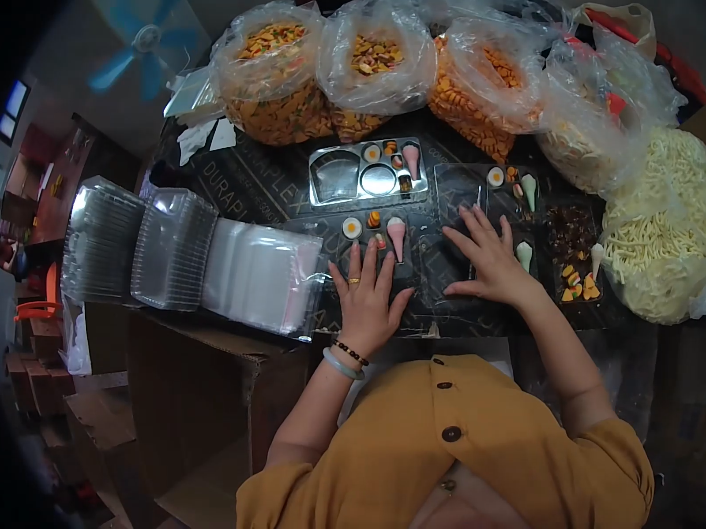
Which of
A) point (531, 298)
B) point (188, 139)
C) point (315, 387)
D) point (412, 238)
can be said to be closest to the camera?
point (531, 298)

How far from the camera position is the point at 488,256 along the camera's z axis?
338 millimetres

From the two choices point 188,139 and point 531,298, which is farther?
point 188,139

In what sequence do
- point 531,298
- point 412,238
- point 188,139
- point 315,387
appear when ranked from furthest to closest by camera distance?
1. point 188,139
2. point 412,238
3. point 315,387
4. point 531,298

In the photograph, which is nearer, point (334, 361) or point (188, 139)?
point (334, 361)

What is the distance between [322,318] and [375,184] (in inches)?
9.14

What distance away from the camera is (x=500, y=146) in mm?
401

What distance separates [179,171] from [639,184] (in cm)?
96.1

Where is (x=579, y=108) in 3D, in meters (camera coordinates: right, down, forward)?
(0.311, -0.229, 0.234)

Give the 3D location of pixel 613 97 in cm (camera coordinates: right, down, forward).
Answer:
(45.0, -30.9, 23.7)

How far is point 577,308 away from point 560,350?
149mm

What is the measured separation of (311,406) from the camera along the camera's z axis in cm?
34.0

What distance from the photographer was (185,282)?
0.414m

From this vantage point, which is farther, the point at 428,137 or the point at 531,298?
the point at 428,137

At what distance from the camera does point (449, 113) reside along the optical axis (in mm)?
391

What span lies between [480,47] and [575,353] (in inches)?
18.54

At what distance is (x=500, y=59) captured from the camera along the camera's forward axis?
37.3 centimetres

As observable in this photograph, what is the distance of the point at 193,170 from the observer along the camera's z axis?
52.0 centimetres

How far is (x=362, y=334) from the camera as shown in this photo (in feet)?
1.188

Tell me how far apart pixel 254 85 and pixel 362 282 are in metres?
0.351

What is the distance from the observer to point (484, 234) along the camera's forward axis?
0.357 meters

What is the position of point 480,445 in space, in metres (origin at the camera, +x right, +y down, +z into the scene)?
(0.112, 0.172, 0.192)

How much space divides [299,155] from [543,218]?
46.3cm
